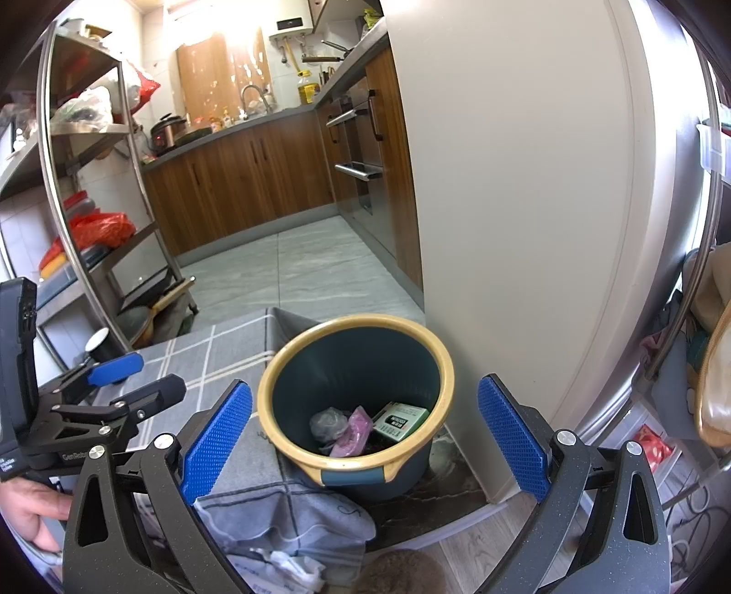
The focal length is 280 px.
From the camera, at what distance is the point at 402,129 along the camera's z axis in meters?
0.53

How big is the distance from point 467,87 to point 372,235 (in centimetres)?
97.5

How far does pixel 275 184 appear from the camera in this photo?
1606 millimetres

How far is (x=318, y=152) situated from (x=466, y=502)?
72.16 inches

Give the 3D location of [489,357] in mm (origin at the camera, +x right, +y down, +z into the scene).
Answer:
(142, 63, 297)

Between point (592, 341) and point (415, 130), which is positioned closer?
point (592, 341)

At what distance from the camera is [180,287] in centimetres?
81.8

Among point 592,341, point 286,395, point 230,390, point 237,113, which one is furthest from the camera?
point 237,113

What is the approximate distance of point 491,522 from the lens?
334 millimetres

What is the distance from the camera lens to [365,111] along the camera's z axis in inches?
26.85

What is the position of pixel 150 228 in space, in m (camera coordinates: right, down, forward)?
(-0.800, -0.275, 0.789)

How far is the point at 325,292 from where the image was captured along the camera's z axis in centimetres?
104.9

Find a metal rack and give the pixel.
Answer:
(64, 205)

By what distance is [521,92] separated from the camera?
0.13 m

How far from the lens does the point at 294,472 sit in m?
0.28

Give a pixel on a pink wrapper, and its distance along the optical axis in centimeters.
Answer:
[352,430], 44.6 centimeters

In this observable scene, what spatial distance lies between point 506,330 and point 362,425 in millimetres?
307

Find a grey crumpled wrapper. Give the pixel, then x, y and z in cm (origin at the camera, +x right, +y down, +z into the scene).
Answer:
[327, 423], at (-6.4, 20.0, 43.3)

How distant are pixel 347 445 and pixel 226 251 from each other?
1.66 meters

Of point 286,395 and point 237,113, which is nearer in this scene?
point 286,395
